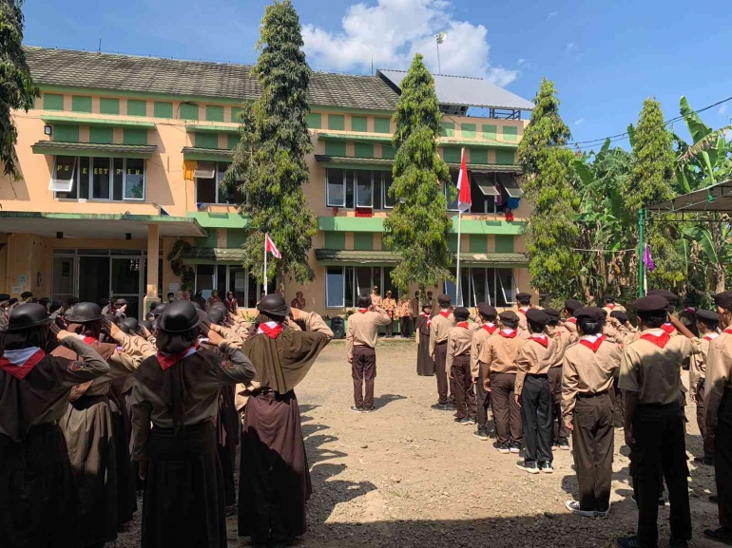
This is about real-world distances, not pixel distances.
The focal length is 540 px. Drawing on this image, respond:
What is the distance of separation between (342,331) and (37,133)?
41.6ft

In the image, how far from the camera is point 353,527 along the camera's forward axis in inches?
190

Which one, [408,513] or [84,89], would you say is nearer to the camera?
[408,513]

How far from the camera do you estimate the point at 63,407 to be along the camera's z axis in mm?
3520

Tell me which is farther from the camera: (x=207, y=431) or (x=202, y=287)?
(x=202, y=287)

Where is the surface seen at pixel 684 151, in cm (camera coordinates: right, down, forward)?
(1160, -446, 1958)

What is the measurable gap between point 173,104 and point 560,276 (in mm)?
15579

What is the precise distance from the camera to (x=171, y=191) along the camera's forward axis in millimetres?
19641

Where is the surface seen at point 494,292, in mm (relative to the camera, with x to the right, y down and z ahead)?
(5322, 746, 22234)

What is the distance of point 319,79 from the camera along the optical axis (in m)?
25.1

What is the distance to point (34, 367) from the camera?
3316mm

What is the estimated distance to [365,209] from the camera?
69.5 feet

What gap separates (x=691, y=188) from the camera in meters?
19.6

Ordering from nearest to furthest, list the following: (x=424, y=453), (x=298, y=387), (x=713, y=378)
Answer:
(x=713, y=378) < (x=424, y=453) < (x=298, y=387)

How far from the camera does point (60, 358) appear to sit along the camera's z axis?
11.2ft

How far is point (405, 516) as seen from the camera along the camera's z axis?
16.6 ft

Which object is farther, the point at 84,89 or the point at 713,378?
the point at 84,89

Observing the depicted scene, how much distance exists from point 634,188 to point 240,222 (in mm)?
14389

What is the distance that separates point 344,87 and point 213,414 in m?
22.6

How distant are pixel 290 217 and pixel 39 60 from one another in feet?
42.5

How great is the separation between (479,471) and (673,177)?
681 inches

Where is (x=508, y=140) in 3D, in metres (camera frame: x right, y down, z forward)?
(5.96, -5.62, 22.58)

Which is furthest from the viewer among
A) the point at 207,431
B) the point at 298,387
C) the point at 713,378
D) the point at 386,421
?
the point at 298,387
